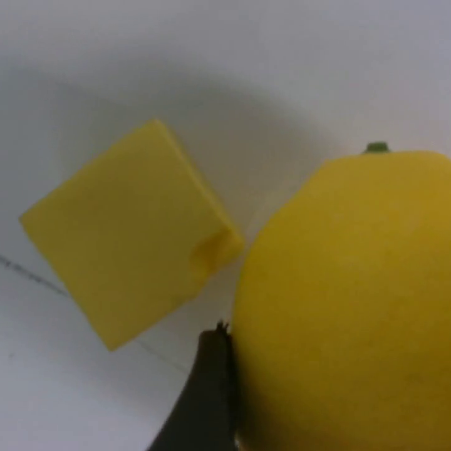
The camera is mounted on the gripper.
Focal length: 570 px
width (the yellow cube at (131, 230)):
37 mm
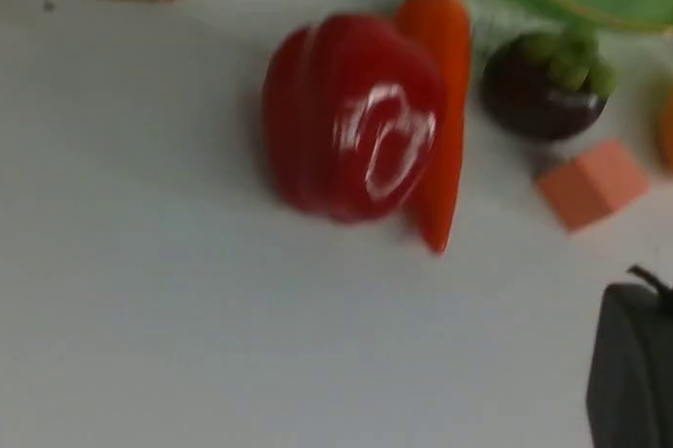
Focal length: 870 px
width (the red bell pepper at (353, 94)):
77 mm
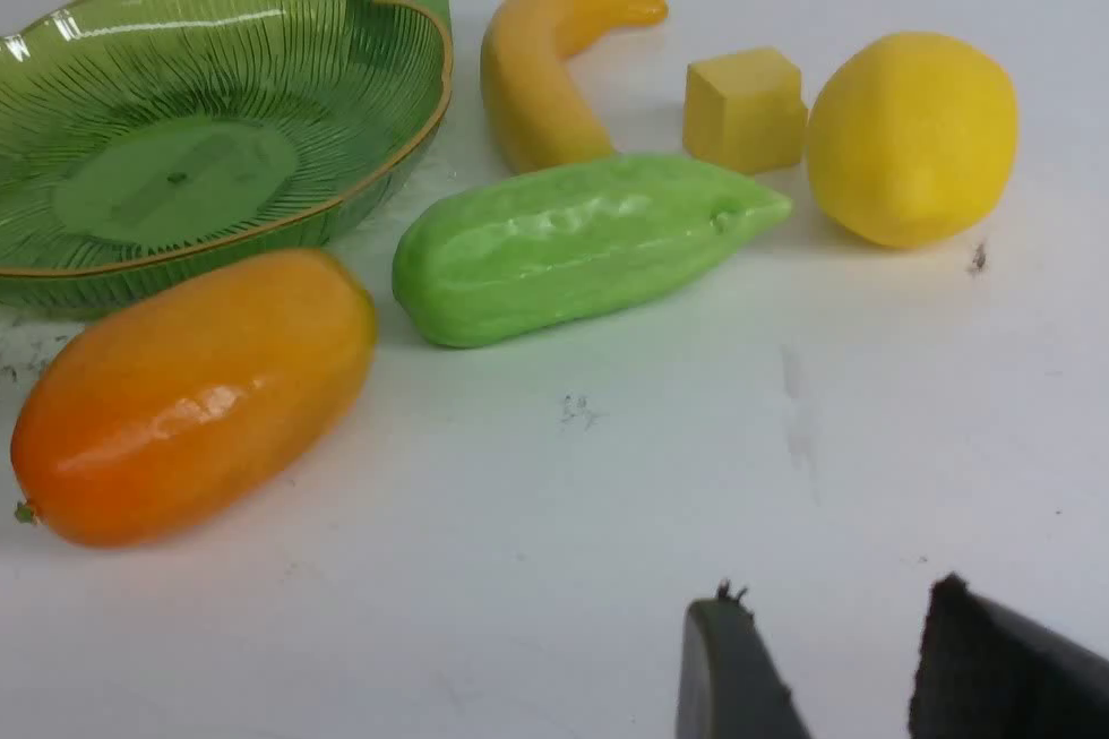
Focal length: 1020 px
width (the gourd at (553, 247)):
47 mm
